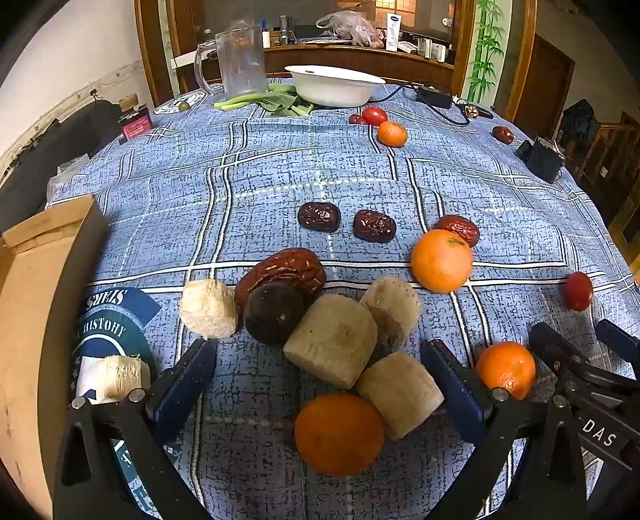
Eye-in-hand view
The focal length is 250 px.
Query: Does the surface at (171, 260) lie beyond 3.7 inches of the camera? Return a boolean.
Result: true
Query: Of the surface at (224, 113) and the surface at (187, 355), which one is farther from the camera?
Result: the surface at (224, 113)
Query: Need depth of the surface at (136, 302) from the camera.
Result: 4.8 inches
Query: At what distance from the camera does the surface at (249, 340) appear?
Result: 4.4 inches
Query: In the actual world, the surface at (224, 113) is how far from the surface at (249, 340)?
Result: 14.3 inches
